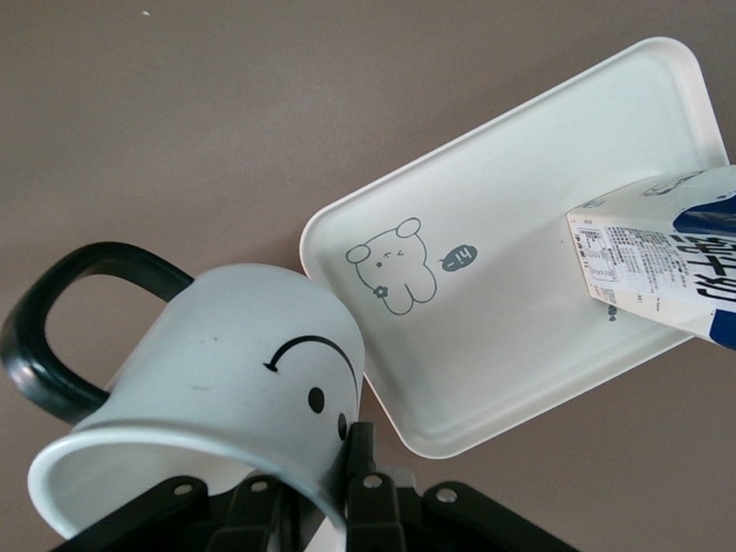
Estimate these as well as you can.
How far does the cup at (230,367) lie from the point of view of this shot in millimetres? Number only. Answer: 129
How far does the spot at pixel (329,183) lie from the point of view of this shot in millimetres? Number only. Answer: 317
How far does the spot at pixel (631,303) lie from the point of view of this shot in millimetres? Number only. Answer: 292
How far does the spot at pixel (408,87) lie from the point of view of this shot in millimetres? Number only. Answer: 307
